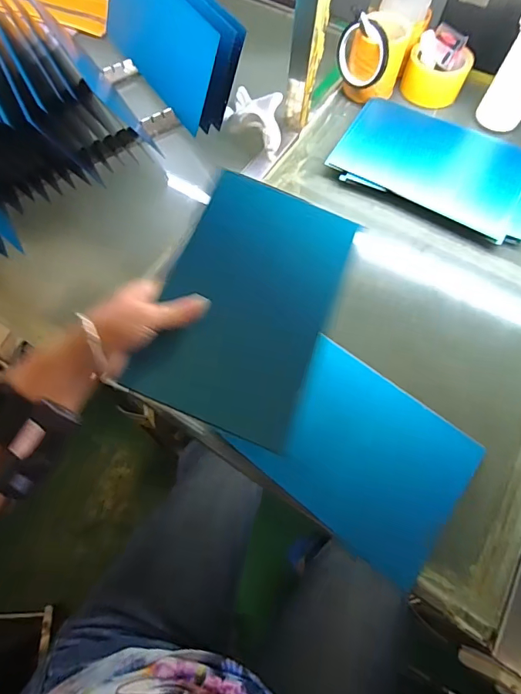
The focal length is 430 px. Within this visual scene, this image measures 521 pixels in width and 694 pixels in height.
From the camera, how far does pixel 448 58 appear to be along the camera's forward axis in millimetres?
645

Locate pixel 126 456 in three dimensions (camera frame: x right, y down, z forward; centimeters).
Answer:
(-34.9, 27.9, 113.4)

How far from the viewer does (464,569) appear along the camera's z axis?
459 millimetres

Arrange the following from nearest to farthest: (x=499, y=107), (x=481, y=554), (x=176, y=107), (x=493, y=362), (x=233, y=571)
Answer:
(x=481, y=554)
(x=493, y=362)
(x=233, y=571)
(x=499, y=107)
(x=176, y=107)

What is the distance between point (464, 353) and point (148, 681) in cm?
45.4

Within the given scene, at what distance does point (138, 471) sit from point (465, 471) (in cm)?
88.6

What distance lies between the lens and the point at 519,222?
1.921 ft

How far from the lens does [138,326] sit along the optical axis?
377 mm

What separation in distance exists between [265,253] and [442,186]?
338 millimetres

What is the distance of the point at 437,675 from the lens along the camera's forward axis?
2.805 feet

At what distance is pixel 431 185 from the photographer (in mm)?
625

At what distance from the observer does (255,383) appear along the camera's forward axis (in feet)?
1.495

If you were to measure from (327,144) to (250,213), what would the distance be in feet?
1.011

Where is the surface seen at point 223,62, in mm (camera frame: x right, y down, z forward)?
(-49, -380, 544)

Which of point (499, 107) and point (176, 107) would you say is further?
point (176, 107)

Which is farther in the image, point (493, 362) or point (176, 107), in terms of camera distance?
point (176, 107)

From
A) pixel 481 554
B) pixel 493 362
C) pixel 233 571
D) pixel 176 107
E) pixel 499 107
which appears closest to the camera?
pixel 481 554

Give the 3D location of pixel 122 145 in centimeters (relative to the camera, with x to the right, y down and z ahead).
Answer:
(-20.5, -29.8, 60.6)

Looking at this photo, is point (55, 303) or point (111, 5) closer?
point (55, 303)

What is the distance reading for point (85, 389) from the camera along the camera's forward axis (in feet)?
1.239

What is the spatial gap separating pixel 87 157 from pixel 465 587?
695 mm

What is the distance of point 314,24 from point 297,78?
78 mm

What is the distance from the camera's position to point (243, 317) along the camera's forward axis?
17.59 inches
